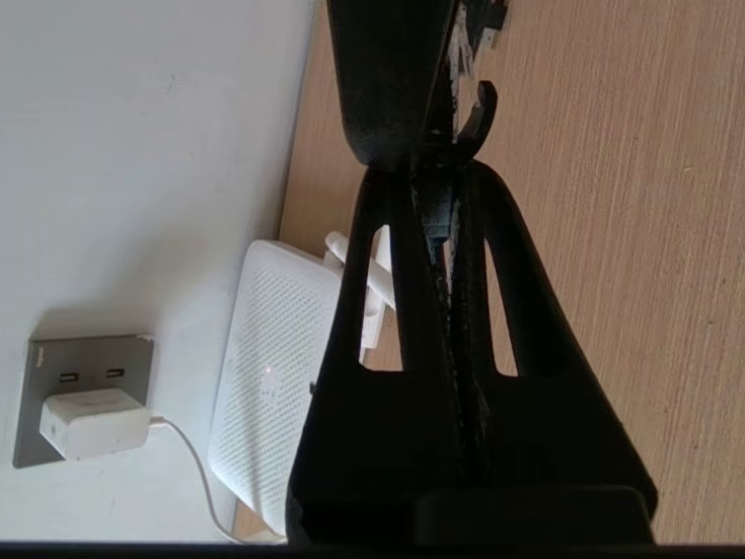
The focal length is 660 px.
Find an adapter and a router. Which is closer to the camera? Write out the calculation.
Adapter: at (91, 421), depth ≈ 42.8 cm
Router: at (267, 376), depth ≈ 49.3 cm
Compare the depths: 42.8 < 49.3
Closer to the camera: adapter
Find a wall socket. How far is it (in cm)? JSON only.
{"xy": [33, 398], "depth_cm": 43.4}
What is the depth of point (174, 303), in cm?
50.5
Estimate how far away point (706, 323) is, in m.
0.33
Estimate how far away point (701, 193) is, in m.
0.33
